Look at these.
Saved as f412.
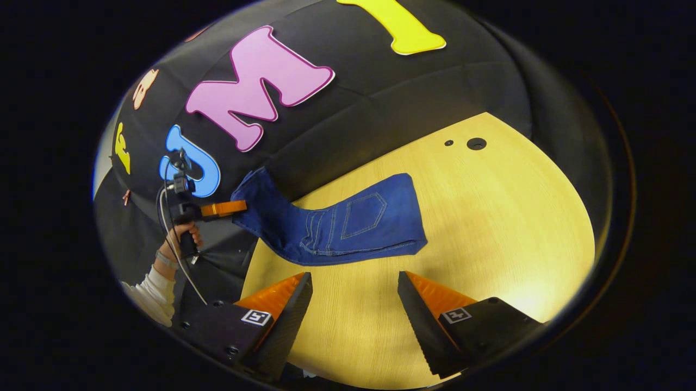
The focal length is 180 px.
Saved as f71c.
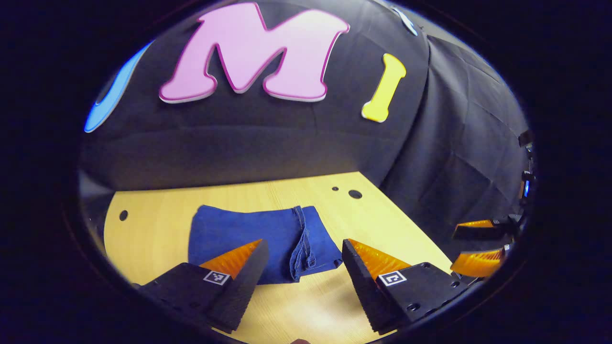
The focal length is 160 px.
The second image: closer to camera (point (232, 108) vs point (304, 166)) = point (232, 108)
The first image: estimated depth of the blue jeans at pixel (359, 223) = 0.383 m
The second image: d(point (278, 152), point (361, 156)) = 0.308 m
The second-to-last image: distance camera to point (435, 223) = 0.297 m
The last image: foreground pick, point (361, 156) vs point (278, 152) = point (278, 152)
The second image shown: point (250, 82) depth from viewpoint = 0.197 m
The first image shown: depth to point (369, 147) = 0.498 m
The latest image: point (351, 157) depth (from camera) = 0.490 m
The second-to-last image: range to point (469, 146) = 0.340 m
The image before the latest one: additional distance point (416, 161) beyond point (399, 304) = 0.190 m
